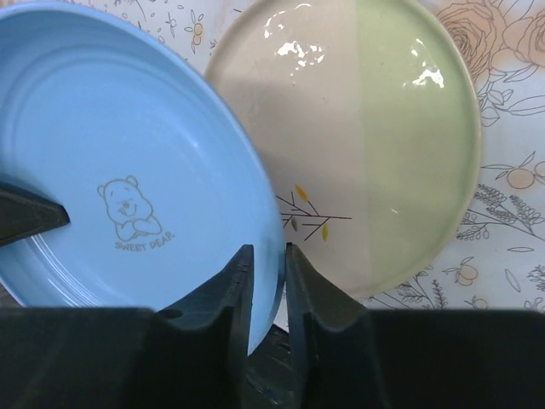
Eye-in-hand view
Compute the depth difference, the point at (63, 218) minus the point at (523, 72). Answer in millimetres. No need to be exact. Just the number.
40
How far does the camera sit from the point at (15, 96)? Answer in millimetres. No need to be exact. Just the number.
172
Say the depth of the point at (388, 263). Answer in millimetres. No need to be exact. Just the number.
223
Find the distance between the point at (167, 14) and the camera. Answer in millimetres. No need to be exact. Just the number.
290
Compare the depth of the point at (174, 118) and the point at (381, 201); which is closer to the camera?
point at (174, 118)
Can you estimate how far the point at (381, 201) is from the point at (523, 72)? Answer in millimetres. No need to be exact. Just the number.
98
Please give distance of the point at (63, 218) from the point at (15, 96). Answer in millimetres. No need to be exact. Just the number.
71
